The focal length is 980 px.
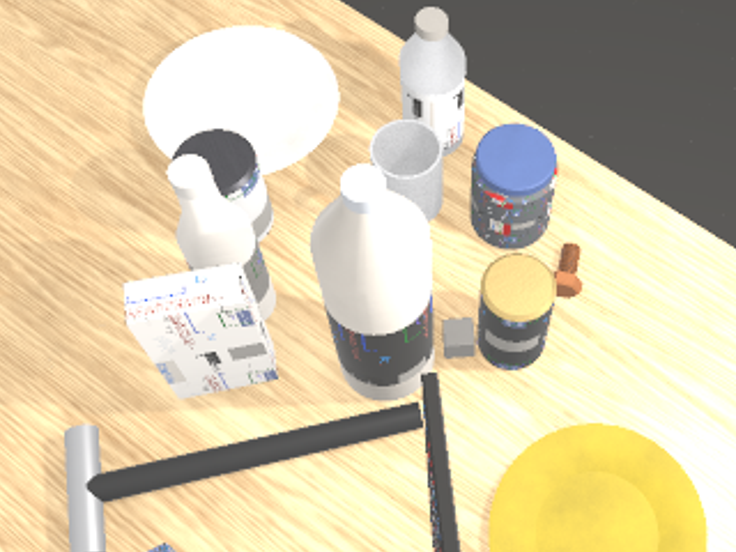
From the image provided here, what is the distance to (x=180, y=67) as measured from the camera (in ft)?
3.60

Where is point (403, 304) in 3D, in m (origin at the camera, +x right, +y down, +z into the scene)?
(0.029, 0.022, 0.752)

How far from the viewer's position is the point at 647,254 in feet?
3.19

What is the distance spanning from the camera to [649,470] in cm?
86.3

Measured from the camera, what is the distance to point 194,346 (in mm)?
848

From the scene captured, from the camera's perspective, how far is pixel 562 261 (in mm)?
953

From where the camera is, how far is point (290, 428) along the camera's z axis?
0.92m

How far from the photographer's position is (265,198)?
975 millimetres

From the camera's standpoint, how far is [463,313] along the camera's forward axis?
0.96 meters

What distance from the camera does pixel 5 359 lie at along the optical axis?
0.97 metres
